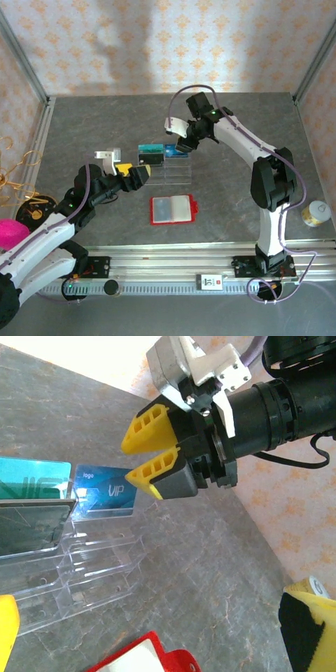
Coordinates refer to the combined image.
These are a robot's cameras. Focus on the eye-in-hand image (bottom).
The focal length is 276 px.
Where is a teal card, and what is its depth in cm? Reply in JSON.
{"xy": [9, 470], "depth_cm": 20.8}
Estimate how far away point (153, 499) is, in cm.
49.9
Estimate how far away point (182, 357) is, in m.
0.178
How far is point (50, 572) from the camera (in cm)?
29.2
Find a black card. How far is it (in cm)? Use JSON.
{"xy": [5, 534], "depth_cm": 21.0}
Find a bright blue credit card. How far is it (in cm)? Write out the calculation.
Position in the image: (104, 491)
Opposite edges: (104, 466), (104, 517)
Span in the image = 517 - 466 = 51 px
Real span: about 5.6 cm
Depth = focal length * real span / span in the image = 276 * 5.6 / 51 = 30.3 cm
